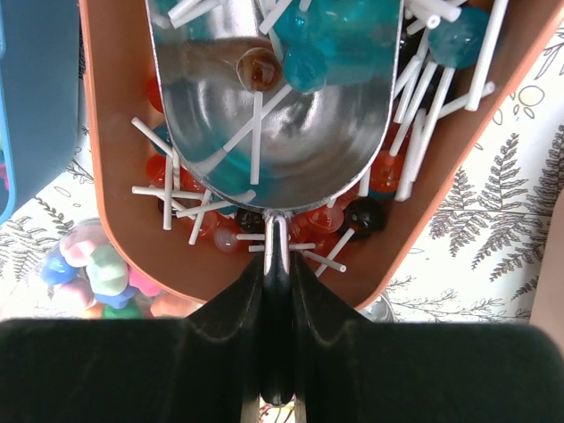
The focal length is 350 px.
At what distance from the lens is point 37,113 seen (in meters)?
0.113

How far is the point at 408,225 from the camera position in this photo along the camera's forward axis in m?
0.117

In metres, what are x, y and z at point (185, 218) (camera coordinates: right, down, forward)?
(-0.042, 0.003, 0.151)

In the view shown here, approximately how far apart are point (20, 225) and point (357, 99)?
7.78 inches

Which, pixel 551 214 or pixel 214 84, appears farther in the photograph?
pixel 551 214

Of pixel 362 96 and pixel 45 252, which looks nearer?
pixel 362 96

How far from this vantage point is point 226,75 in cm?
10.7

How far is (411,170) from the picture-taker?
0.115 meters

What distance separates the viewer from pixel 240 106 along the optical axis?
0.109 metres

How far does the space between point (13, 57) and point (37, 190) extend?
0.056 m

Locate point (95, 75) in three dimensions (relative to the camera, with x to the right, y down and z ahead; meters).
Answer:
(-0.055, -0.040, 0.102)

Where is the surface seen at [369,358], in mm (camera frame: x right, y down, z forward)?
(8, 14, 33)

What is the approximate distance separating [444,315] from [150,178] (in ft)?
0.539

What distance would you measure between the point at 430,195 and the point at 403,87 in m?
0.036

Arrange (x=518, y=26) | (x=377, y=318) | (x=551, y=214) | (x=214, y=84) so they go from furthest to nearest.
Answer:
(x=377, y=318), (x=551, y=214), (x=214, y=84), (x=518, y=26)

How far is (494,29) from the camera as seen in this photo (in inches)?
3.47

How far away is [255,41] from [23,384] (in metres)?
0.101

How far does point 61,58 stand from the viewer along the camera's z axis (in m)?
0.116

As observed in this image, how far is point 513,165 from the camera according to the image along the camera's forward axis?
0.132 meters

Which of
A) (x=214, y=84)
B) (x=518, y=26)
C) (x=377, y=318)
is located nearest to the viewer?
(x=518, y=26)

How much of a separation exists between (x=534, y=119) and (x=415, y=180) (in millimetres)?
49

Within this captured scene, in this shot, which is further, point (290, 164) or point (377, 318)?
point (377, 318)

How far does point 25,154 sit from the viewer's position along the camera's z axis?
0.114m
